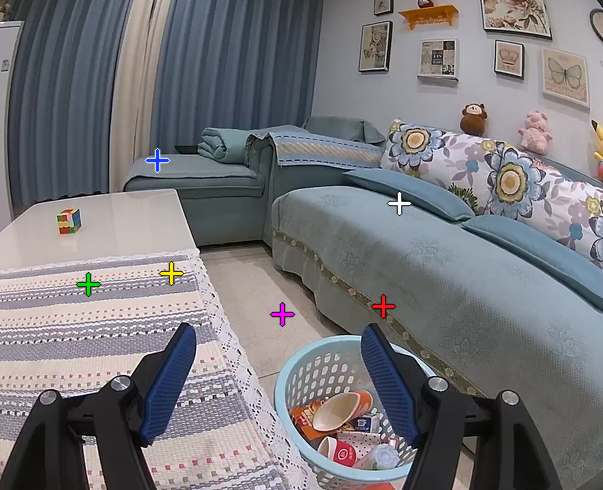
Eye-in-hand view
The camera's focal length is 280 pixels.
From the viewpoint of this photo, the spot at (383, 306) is 77.1 cm away.
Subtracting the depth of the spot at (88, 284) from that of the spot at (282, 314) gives 66.0 cm.
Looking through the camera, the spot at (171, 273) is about 45.7 cm away.
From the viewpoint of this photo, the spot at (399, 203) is 106.2 cm away.
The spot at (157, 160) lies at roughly 155.0 cm from the camera.
